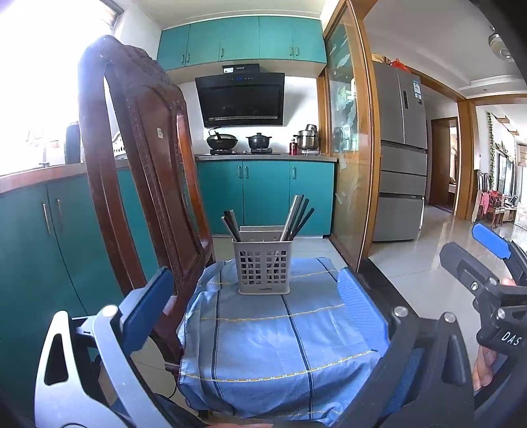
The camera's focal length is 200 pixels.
The breadth of the pale grey slotted basket at <262, 257> is about 5 inches.
When the blue cloth at <291, 356> and the pale grey slotted basket at <262, 257> are compared by camera distance, the farther is the pale grey slotted basket.
